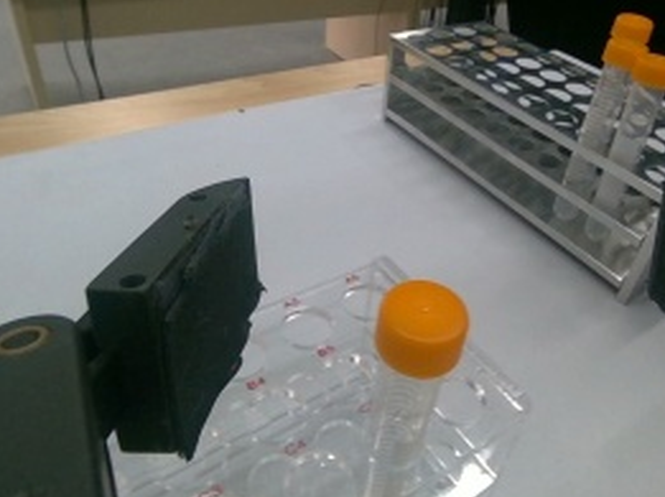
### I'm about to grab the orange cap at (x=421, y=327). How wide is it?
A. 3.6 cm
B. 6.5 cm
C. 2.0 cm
C. 2.0 cm

